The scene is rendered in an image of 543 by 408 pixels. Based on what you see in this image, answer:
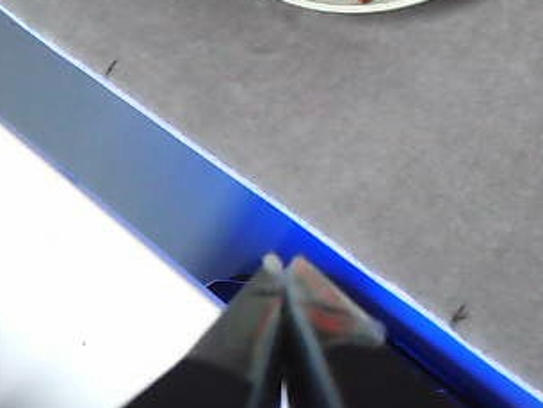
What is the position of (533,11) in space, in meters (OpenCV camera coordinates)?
(0.116, -0.085, 0.349)

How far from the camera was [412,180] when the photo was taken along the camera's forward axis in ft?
1.151

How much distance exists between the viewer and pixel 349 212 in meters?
0.357

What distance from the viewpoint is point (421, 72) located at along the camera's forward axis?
360mm

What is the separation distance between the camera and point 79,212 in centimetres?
46.9

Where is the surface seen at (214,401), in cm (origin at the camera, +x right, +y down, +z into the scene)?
(-0.6, 2.1, 8.9)

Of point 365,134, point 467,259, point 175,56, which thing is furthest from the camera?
point 175,56

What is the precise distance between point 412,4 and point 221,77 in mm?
101

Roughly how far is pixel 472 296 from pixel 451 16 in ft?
0.416

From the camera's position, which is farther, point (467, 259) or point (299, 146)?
point (299, 146)

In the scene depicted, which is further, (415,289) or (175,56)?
(175,56)

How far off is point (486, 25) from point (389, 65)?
0.154ft

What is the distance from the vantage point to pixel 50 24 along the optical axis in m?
0.435

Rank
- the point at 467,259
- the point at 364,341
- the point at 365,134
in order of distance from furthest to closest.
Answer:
the point at 365,134, the point at 467,259, the point at 364,341

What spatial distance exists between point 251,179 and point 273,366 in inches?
10.54

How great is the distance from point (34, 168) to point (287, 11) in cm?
19.4

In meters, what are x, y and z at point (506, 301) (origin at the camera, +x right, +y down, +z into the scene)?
(0.095, 0.039, 0.327)

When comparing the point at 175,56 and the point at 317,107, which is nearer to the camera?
the point at 317,107

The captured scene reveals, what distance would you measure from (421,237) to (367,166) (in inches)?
1.58

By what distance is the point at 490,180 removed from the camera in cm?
33.9

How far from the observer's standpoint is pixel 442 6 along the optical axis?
1.192 feet

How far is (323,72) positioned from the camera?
14.81 inches

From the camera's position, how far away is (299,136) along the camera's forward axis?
0.373 metres
